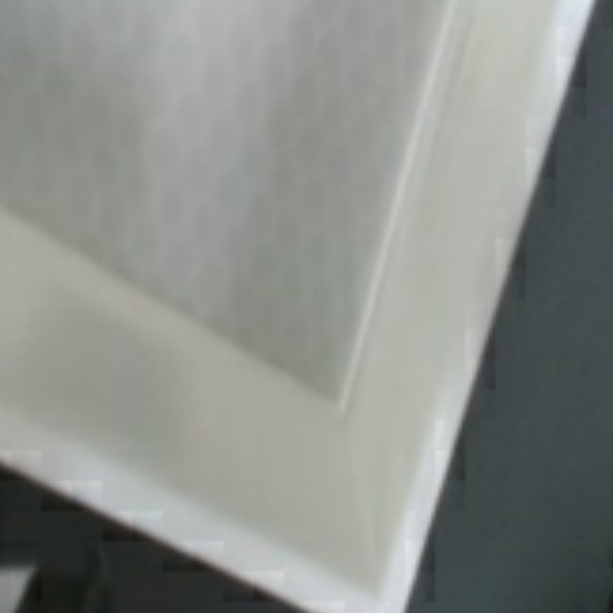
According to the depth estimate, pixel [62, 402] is 3.7 in from the camera.
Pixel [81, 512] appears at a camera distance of 5.4 in.
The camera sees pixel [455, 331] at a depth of 3.6 in.
